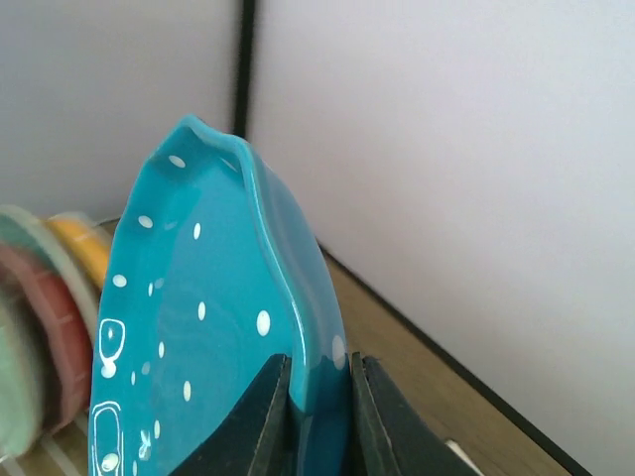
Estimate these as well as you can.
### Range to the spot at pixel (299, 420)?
0.070 meters.

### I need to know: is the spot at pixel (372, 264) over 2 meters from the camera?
No.

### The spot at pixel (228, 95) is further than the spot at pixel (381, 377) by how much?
0.681 meters.

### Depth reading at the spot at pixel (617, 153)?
0.371 meters.

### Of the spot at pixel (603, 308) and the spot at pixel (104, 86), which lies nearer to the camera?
The spot at pixel (603, 308).

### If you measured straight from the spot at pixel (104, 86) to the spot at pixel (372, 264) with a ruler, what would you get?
0.515 meters.

